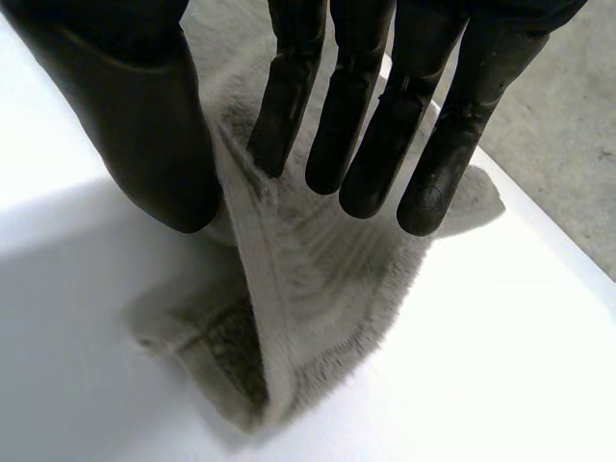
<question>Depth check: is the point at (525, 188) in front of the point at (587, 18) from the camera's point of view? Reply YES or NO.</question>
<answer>NO</answer>
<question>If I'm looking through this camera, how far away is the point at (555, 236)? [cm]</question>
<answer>about 54.4 cm</answer>
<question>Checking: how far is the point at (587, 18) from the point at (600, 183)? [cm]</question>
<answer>about 22.0 cm</answer>
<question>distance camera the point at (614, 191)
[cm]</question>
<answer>about 52.8 cm</answer>
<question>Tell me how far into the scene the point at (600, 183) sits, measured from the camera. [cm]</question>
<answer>about 53.4 cm</answer>
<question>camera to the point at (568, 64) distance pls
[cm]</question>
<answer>about 51.5 cm</answer>
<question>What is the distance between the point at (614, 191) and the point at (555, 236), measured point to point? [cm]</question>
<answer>about 9.8 cm</answer>
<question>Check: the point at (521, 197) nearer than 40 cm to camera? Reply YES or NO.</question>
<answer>NO</answer>
